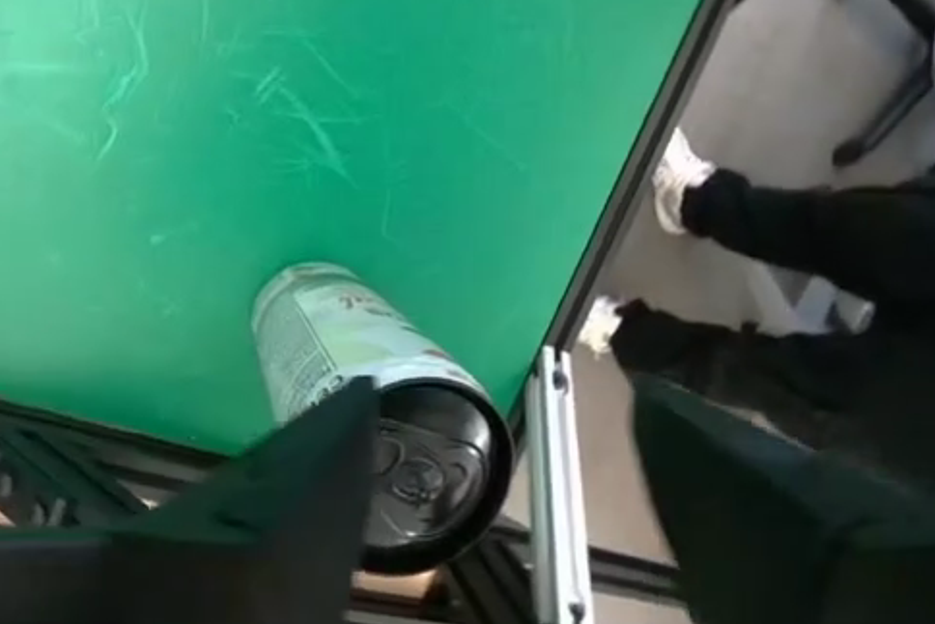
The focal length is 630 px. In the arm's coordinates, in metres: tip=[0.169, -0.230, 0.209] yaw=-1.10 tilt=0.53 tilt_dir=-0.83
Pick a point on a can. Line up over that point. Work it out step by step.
Can: pixel (333, 335)
Going straight down, the gripper lands at: (255, 261)
Error right in the picture ≈ -0.003 m
Error up in the picture ≈ -0.006 m
Picture right, in the arm's axes = (cos(yaw), sin(yaw)) = (cos(-1.10), sin(-1.10)) = (0.454, -0.891)
Picture up, in the arm's axes = (-sin(yaw), cos(yaw)) = (0.891, 0.454)
Move = error right · picture right + error up · picture up = -0.003 · (0.454, -0.891) + (-0.006) · (0.891, 0.454) = (-0.007, 0.000) m
Goal = tip + move = (0.169, -0.230) + (-0.007, 0.000) = (0.162, -0.230) m
Length of the move = √((-0.007)² + 0.000²) = 0.007 m
Lined up before the move (within 0.02 m)? 0.007 < 0.02, so yes
